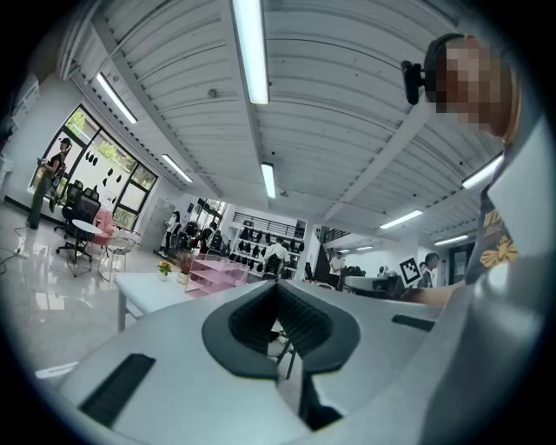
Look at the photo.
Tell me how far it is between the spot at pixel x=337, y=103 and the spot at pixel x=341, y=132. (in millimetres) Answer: About 414 mm
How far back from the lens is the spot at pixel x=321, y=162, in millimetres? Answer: About 2093 mm
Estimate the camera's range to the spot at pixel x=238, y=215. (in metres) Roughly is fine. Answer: About 4.81 m
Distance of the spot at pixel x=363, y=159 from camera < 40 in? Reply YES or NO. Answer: NO
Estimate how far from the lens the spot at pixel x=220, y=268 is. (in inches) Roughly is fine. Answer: About 30 in
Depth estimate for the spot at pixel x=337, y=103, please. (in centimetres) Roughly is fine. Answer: About 112 cm
